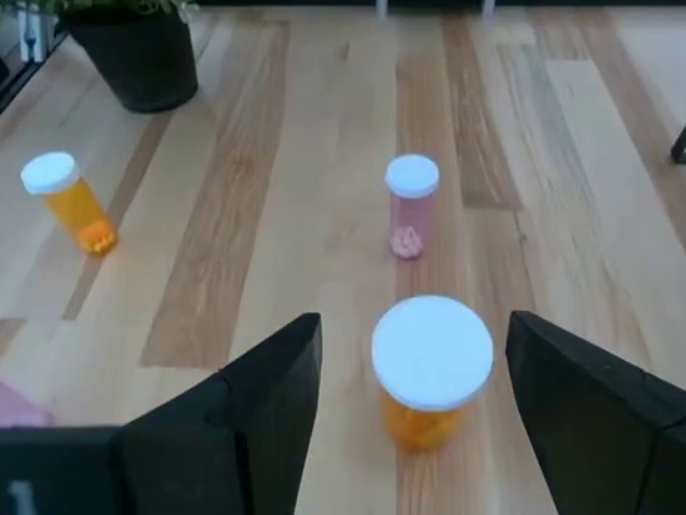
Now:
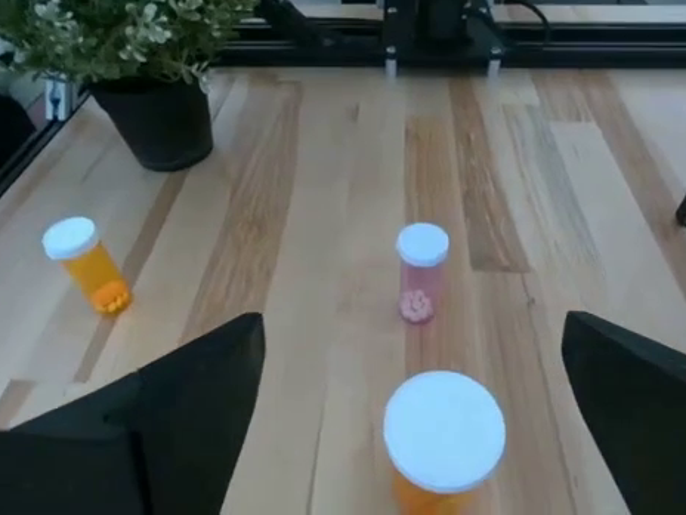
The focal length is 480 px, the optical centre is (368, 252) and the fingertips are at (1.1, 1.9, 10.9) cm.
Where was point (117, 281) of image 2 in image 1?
[102, 222]
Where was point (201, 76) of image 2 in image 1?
[180, 3]
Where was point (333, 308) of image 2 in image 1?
[323, 247]
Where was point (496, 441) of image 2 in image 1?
[483, 360]
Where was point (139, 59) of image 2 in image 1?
out of view
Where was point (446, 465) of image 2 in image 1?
[434, 384]
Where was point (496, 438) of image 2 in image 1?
[483, 357]
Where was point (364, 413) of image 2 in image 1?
[355, 347]
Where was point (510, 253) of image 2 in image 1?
[503, 191]
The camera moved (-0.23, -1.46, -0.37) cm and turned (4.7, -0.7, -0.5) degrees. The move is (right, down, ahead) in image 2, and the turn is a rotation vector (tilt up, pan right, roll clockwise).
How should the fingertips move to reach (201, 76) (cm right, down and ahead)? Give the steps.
In image 1: (180, 3)
Lens distortion: small
Without the rotation = (180, 3) rotated by (-4.7, 0.7, 0.5) degrees = (196, 51)
Parallax in y = 51 - 76 = -25 px
Pixels from centre = 51 - 252 = -201 px
Depth = (focal length · move down - pixels from centre · move ahead) / parallax = (480 · (-1.46) - (-201) · (-0.37)) / (-25) = (-700.8 - 74.37) / (-25) = -775.17 / (-25) = 31.0 cm
Right of the camera = (x - centre x) · depth / focal length = (201 - 368) · 31.0 / 480 = -10.8 cm
Down from the camera = (y - centre y) · depth / focal length = (76 - 252) · 31.0 / 480 = -11.4 cm
From the fingertips = (right, down, depth) - fingertips = (-10.8, -11.4, 31.0) - (1.1, 1.9, 10.9) = (-11.9, -13.3, 20.1) cm
Between the fingers? no
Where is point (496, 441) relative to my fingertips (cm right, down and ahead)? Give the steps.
In image 1: (483, 360)
Lens distortion: small
Without the rotation = (483, 360) rotated by (-4.7, 0.7, 0.5) degrees = (491, 404)
Parallax in y = 404 - 441 = -37 px
Pixels from centre = 404 - 252 = 152 px
Depth = (focal length · move down - pixels from centre · move ahead) / parallax = (480 · (-1.46) - 152 · (-0.37)) / (-37) = (-700.8 - (-56.24)) / (-37) = -644.56 / (-37) = 17.4 cm
Right of the camera = (x - centre x) · depth / focal length = (496 - 368) · 17.4 / 480 = 4.6 cm
Down from the camera = (y - centre y) · depth / focal length = (441 - 252) · 17.4 / 480 = 6.9 cm
From the fingertips = (right, down, depth) - fingertips = (4.6, 6.9, 17.4) - (1.1, 1.9, 10.9) = (3.5, 5.0, 6.5) cm
Between the fingers? no
